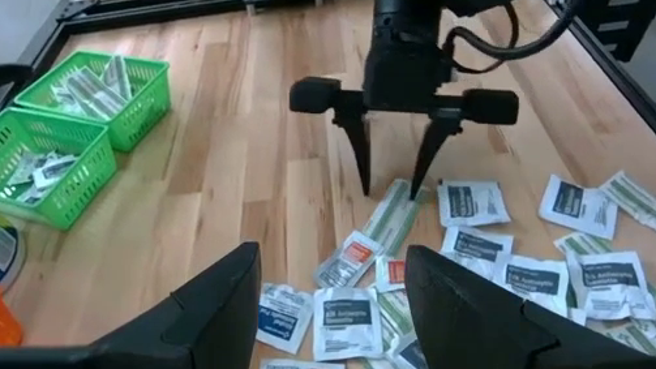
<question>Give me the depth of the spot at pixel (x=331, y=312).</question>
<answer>32.6 cm</answer>
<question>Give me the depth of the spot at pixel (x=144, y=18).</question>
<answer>67.3 cm</answer>
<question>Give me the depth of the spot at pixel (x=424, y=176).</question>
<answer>38.5 cm</answer>
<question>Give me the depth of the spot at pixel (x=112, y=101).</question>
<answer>47.2 cm</answer>
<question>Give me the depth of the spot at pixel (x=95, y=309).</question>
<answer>34.6 cm</answer>
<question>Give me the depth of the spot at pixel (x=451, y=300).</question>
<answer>8.2 cm</answer>
